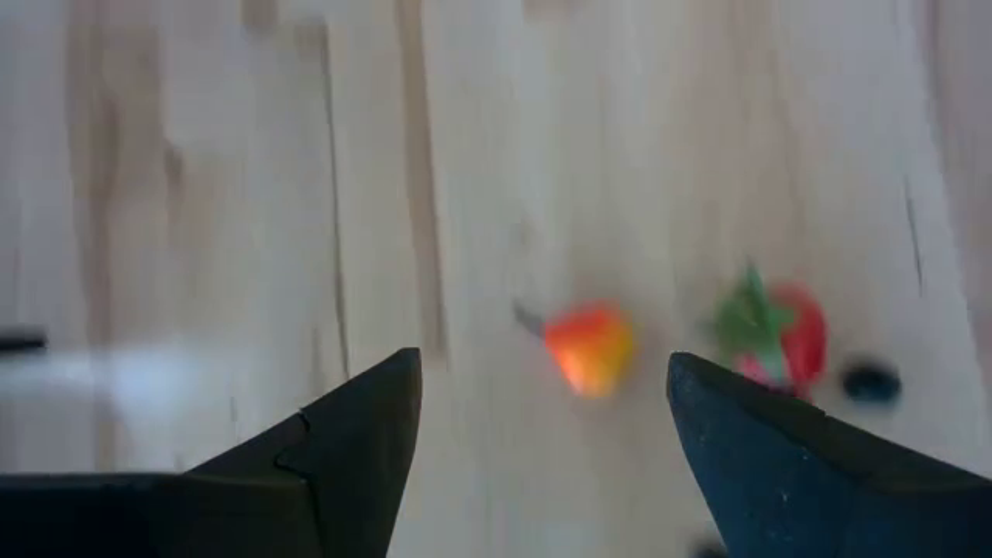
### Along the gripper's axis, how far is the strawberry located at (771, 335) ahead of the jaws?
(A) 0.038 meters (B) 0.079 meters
A

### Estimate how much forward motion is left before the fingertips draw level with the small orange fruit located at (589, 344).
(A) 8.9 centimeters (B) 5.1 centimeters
B

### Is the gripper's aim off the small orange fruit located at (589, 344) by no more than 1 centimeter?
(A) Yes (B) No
B

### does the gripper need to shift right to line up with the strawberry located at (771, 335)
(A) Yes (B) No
A

